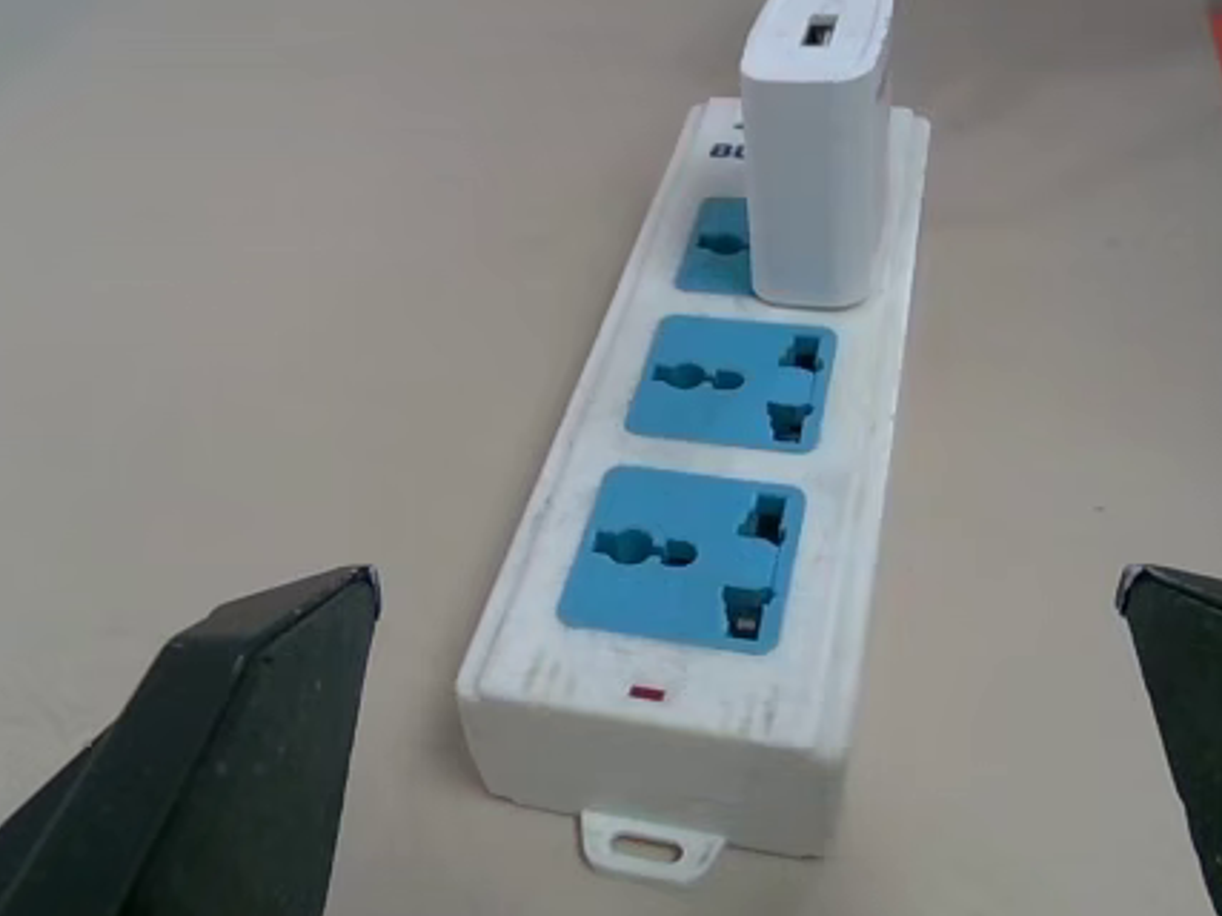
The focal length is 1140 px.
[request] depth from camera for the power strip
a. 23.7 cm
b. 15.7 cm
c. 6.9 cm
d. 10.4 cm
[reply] b. 15.7 cm
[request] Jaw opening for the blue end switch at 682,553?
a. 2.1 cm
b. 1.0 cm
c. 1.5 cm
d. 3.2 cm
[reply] d. 3.2 cm
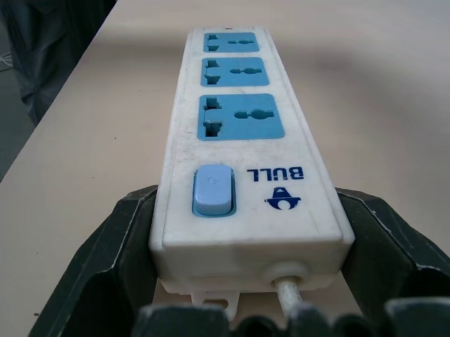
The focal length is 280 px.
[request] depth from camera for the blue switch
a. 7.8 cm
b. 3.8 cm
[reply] a. 7.8 cm
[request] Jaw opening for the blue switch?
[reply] 1.0 cm
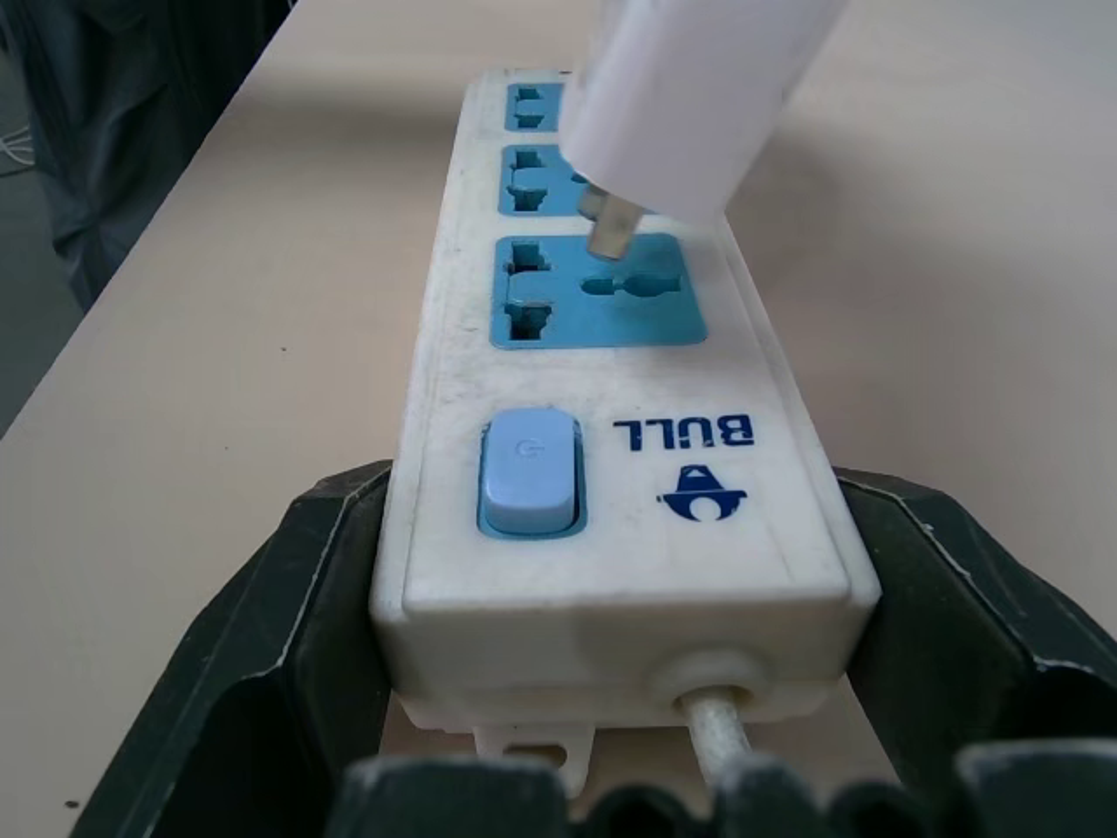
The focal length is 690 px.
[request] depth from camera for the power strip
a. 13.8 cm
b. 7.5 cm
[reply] b. 7.5 cm
